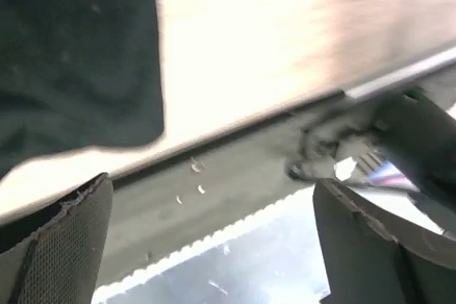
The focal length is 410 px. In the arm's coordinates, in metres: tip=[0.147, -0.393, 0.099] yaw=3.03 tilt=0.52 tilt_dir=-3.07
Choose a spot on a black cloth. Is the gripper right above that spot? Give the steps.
Black cloth: pixel (26, 31)
Where the gripper would land: (128, 57)
Gap right in the image ≈ -0.041 m
Gap up in the image ≈ 0.026 m
Image right, in the arm's axes = (cos(yaw), sin(yaw)) = (cos(3.03), sin(3.03)) = (-0.994, 0.111)
Image up, in the arm's axes = (-sin(yaw), cos(yaw)) = (-0.111, -0.994)
Move = gap right * image right + gap up * image up = -0.041 * (-0.994, 0.111) + 0.026 * (-0.111, -0.994) = (0.038, -0.030) m
Target = tip + move = (0.147, -0.393) + (0.038, -0.030) = (0.185, -0.423) m
Distance to move = sqrt(0.038^2 + (-0.030)^2) = 0.048 m
Lined up (within 0.02 m)? 0.048 >= 0.02, so no
